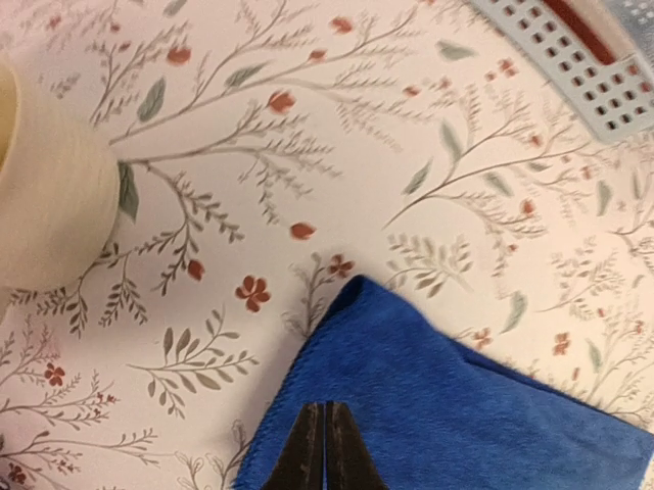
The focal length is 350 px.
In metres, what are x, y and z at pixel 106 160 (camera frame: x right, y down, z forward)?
(-0.108, -0.040, 0.148)

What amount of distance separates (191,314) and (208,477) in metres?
0.090

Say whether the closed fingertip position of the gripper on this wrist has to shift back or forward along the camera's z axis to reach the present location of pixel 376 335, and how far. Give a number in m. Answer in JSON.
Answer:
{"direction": "forward", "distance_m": 0.066}

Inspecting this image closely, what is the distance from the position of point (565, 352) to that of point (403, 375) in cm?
12.6

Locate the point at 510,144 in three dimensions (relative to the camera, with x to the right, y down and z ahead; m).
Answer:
(0.123, -0.063, 0.202)

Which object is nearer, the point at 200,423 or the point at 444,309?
the point at 200,423

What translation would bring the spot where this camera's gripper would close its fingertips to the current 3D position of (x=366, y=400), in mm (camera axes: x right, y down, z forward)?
(20, 26, 63)

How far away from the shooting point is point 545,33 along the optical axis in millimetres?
186

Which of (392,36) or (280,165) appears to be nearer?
(280,165)

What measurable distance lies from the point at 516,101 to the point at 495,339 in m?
0.163

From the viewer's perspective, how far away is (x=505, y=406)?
0.160 metres

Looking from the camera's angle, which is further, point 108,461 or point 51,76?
point 51,76

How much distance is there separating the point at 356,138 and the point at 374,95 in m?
0.032

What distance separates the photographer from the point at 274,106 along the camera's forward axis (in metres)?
0.183

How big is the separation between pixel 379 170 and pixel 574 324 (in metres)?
0.170

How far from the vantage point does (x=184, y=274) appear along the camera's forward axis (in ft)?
0.539

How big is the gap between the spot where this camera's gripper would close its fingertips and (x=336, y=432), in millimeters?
21

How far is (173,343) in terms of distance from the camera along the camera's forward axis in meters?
0.158

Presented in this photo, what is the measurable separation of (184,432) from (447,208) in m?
0.187

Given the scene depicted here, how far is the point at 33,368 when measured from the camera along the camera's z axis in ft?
0.468

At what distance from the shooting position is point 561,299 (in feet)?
0.627

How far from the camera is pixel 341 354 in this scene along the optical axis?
15.7cm

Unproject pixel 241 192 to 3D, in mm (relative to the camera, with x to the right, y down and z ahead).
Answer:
(-42, -24, 174)

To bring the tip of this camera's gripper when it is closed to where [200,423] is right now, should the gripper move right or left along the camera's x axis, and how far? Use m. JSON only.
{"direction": "left", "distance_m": 0.063}

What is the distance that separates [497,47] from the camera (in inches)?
8.47
